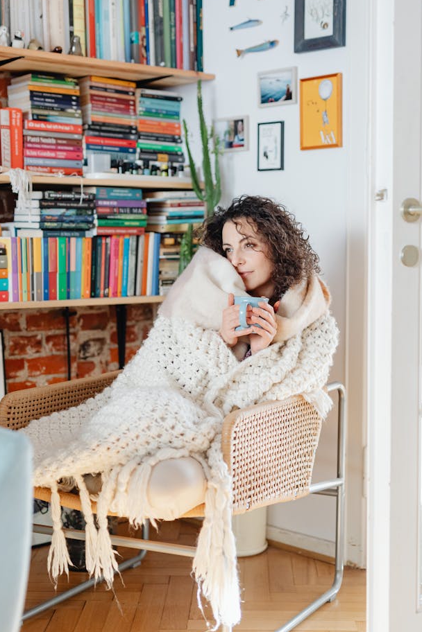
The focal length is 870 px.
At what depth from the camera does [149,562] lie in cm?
283

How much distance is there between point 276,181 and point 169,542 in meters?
1.29

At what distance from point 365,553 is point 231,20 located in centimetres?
186

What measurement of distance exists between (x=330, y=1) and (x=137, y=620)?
1.94m

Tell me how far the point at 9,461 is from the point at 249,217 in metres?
1.59

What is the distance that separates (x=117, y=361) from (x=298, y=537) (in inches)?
36.9

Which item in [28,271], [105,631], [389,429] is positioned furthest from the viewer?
[28,271]

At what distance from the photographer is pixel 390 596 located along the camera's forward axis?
1.83 metres

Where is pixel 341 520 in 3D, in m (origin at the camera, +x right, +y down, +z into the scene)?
(0.38, 0.60, 2.53)

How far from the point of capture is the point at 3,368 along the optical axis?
2.88 meters

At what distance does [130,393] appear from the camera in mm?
2119

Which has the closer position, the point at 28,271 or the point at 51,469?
the point at 51,469

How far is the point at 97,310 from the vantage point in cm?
323

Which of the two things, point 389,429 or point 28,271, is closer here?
point 389,429

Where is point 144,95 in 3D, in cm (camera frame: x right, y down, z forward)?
(-24, -79, 309)

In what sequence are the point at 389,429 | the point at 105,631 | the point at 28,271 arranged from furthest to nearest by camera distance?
1. the point at 28,271
2. the point at 105,631
3. the point at 389,429

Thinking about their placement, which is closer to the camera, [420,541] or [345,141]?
[420,541]

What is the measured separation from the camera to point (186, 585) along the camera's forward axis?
2.64 m

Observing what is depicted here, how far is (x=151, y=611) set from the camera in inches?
96.4

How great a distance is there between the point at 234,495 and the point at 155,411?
269 millimetres

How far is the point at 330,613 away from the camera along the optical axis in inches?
95.9

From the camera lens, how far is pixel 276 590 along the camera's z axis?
2592 millimetres

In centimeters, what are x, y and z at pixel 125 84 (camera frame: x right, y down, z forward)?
(-30, -81, 302)
